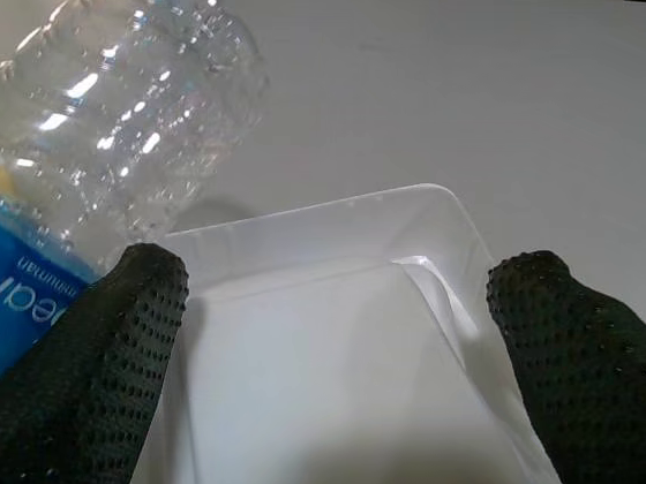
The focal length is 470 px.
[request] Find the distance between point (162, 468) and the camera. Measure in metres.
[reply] about 0.104 metres
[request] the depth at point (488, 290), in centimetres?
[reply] about 10.4 centimetres
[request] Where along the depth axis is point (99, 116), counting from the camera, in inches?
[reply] about 3.9 inches
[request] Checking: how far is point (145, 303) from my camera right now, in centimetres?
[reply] about 7.5 centimetres
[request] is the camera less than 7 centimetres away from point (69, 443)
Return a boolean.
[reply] true
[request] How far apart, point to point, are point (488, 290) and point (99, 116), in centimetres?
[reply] about 9.4 centimetres
